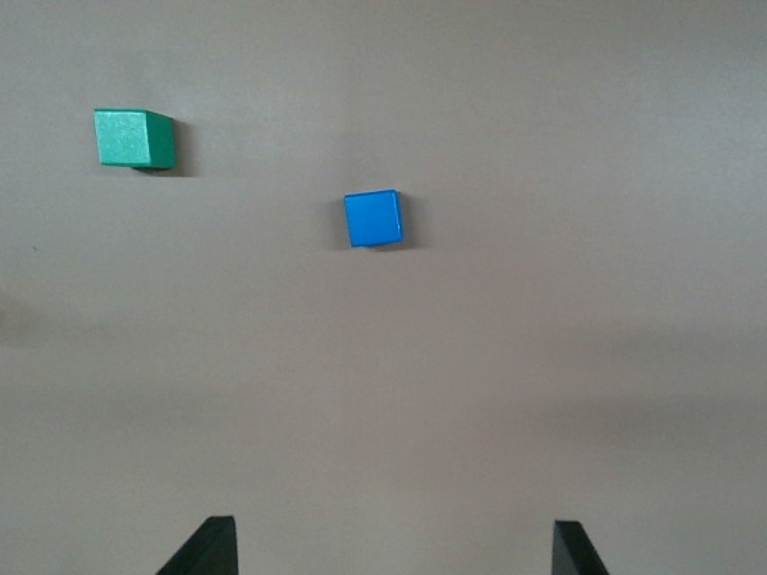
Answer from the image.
Figure out whether the blue block at (372, 212) lies left or right of the hand. Answer in a sentence.
The blue block at (372, 212) is positioned to the gripper's left.
Along the direction of approach, how far does the blue block at (372, 212) lie ahead of the tips? Roughly is fine. Answer in a sentence.
Looking down the gripper's axis, the fingertips are behind the blue block at (372, 212) by 37 cm.
